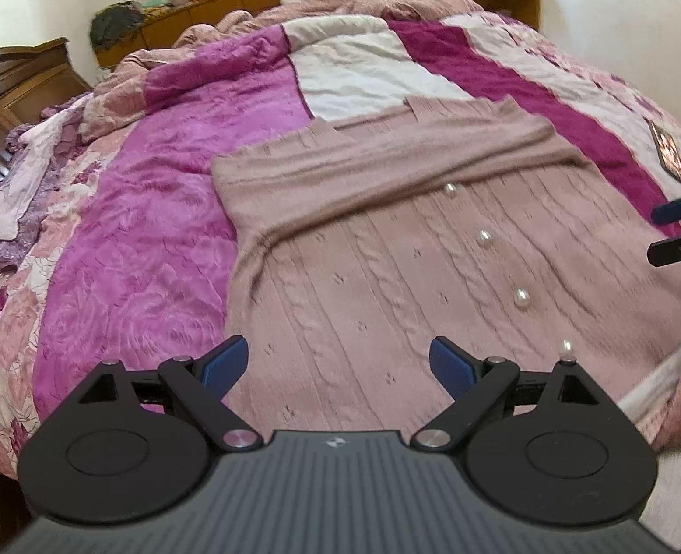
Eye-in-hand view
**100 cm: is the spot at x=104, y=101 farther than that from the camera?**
Nope.

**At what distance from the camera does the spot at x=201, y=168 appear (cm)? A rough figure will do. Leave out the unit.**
41

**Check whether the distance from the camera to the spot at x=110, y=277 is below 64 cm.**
Yep.

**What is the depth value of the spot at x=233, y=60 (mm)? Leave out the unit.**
646

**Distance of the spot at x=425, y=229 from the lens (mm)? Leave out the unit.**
289

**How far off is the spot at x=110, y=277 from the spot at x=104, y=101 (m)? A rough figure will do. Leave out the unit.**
0.66

